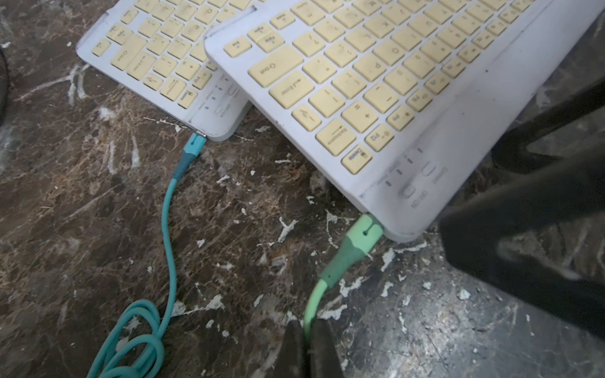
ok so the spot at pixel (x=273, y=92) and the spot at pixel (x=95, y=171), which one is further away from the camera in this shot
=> the spot at pixel (x=95, y=171)
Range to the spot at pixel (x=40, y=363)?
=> 15.6 centimeters
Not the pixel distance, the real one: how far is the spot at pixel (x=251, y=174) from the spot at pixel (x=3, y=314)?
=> 16.8 centimeters
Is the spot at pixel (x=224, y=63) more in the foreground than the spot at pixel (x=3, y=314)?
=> yes
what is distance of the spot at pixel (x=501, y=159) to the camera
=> 14.5 centimeters
